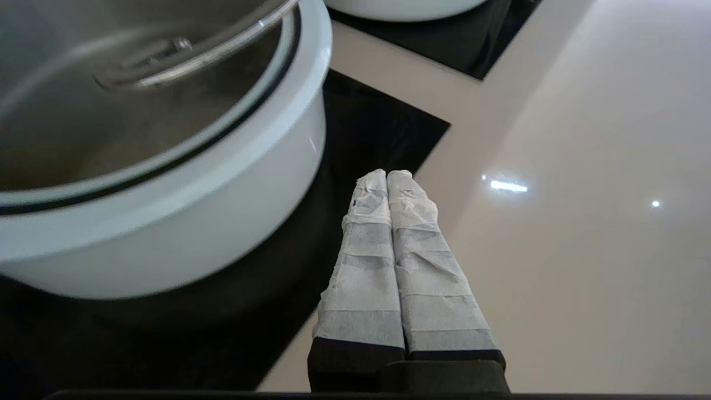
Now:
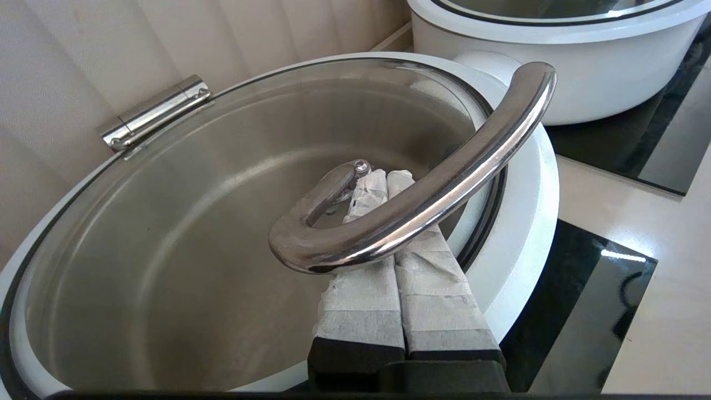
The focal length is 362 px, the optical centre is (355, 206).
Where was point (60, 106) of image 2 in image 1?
out of view
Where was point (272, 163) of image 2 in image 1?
[124, 34]
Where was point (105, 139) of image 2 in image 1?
out of view
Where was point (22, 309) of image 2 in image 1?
out of view
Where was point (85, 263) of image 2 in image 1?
out of view
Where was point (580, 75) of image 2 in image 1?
out of view
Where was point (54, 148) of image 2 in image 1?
out of view
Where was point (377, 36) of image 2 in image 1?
out of view
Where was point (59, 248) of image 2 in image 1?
out of view
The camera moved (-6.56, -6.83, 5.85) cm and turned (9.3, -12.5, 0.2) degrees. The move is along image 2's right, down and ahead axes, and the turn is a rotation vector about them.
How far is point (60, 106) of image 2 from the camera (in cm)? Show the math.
Match in image 1: out of view, so can't triangulate
Estimated depth ≈ 33.0 cm
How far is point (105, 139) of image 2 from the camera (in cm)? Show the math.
Match in image 1: out of view, so can't triangulate
Estimated depth ≈ 32.7 cm
